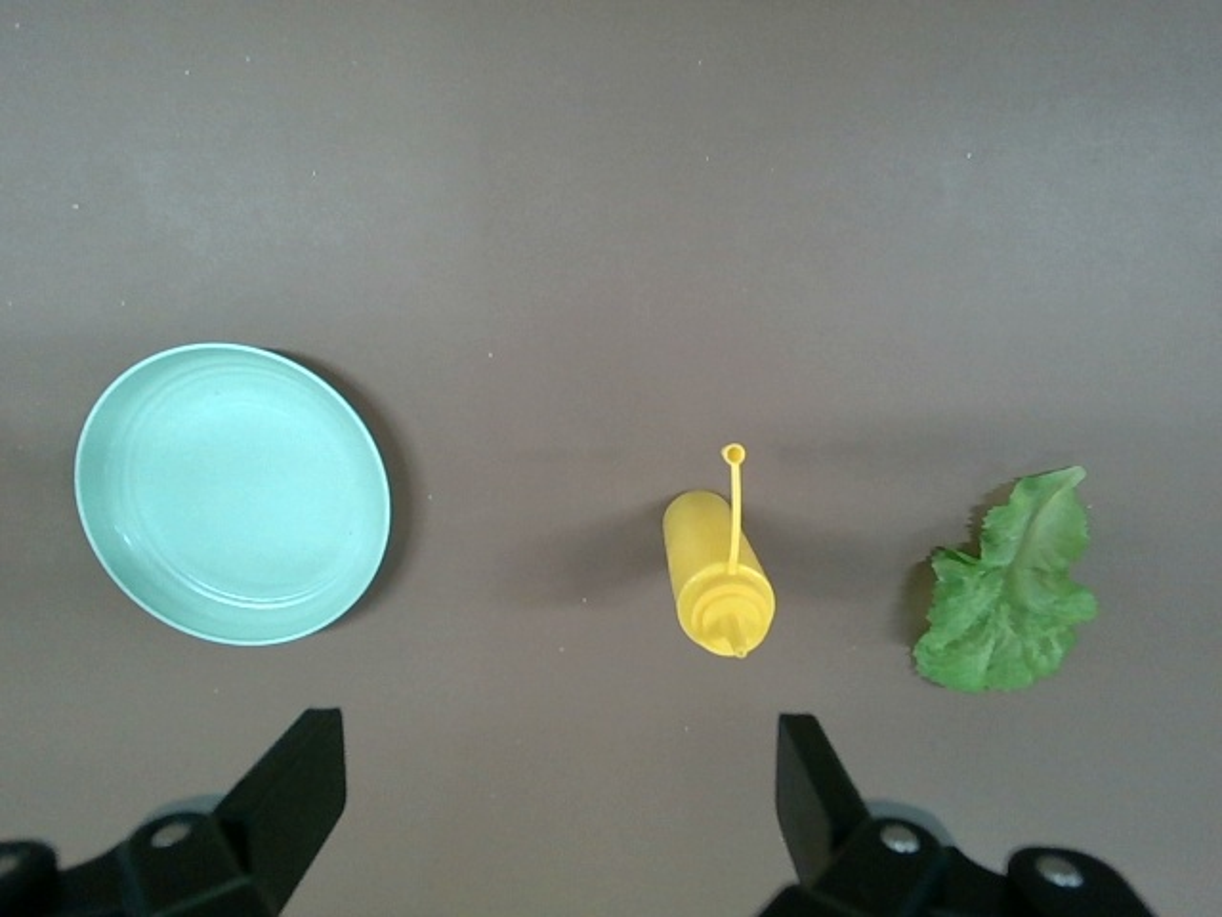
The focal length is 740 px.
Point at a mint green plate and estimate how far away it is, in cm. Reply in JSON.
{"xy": [235, 491], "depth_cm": 48.4}
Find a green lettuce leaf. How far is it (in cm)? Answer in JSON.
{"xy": [1007, 610], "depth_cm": 50.2}
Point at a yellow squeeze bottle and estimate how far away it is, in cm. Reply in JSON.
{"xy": [722, 591], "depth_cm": 34.9}
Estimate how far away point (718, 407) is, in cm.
47.8
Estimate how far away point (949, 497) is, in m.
0.494
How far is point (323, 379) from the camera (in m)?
0.473
